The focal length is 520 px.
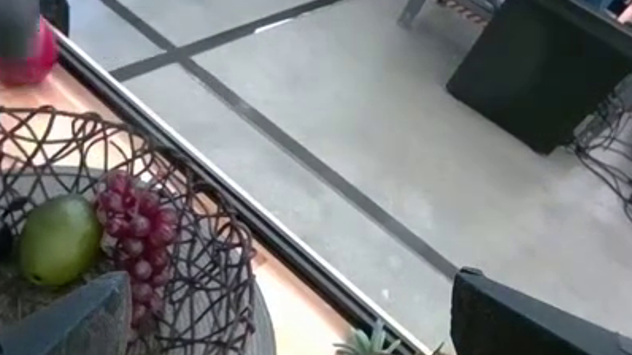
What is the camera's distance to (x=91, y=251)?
39.6 centimetres

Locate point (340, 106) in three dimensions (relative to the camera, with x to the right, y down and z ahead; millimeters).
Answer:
(99, -308, 2351)

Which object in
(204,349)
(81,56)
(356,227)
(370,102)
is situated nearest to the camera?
(204,349)

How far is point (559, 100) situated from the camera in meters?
2.48

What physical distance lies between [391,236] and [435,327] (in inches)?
14.15

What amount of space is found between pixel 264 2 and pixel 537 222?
5.587ft

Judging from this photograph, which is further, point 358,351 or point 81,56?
point 81,56

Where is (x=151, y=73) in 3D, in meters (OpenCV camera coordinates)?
(-0.663, -0.417, 2.051)

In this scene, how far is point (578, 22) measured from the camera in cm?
232.0

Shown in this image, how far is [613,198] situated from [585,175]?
0.16 meters

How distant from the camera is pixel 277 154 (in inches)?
78.25

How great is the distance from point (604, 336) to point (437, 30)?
3.33 m

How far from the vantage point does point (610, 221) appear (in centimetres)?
247.0

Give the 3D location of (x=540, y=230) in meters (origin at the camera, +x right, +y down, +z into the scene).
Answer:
(0.915, 0.224, 2.245)

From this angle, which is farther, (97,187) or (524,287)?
(524,287)

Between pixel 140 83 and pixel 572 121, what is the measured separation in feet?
6.20

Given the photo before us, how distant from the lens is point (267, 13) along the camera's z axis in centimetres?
270.4

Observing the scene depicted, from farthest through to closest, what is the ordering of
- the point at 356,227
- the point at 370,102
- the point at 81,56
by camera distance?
the point at 370,102, the point at 356,227, the point at 81,56

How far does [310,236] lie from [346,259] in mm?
143

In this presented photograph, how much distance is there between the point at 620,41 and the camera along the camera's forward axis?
2.29m

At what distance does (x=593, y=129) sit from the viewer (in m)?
2.71

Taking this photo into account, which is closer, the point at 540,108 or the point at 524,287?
the point at 524,287

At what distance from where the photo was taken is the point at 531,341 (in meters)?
0.08
